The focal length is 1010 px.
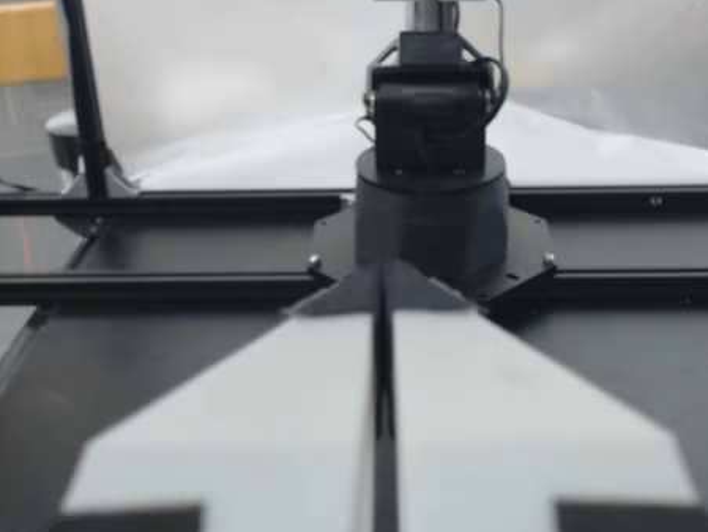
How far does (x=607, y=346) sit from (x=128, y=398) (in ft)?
1.148

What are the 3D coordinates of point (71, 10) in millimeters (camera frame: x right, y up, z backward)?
(-252, 228, -909)

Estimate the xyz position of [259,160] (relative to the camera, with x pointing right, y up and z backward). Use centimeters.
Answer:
(-10.1, 11.2, -107.7)

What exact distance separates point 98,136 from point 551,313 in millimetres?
463

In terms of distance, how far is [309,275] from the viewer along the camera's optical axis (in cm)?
81.7

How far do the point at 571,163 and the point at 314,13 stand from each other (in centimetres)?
31.9

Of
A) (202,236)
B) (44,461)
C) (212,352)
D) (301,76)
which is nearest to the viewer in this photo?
(44,461)

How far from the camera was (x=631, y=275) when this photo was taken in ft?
2.653

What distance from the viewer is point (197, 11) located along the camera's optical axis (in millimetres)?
1034

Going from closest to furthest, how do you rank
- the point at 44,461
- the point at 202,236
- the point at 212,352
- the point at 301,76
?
the point at 44,461 < the point at 212,352 < the point at 202,236 < the point at 301,76

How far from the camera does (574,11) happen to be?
1129 mm

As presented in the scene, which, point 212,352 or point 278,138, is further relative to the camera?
point 278,138

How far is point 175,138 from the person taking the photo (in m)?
1.086

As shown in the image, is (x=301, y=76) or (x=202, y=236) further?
(x=301, y=76)

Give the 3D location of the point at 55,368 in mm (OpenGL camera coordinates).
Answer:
(-221, -76, -747)

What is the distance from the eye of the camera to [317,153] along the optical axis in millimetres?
1088

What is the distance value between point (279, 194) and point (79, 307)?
240 millimetres

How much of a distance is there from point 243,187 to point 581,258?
1.175ft

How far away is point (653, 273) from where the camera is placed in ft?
2.654

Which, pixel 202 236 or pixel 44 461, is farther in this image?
pixel 202 236

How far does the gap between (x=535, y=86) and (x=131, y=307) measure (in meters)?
0.582

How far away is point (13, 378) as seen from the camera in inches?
28.98

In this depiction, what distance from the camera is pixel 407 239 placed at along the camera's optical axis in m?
0.714
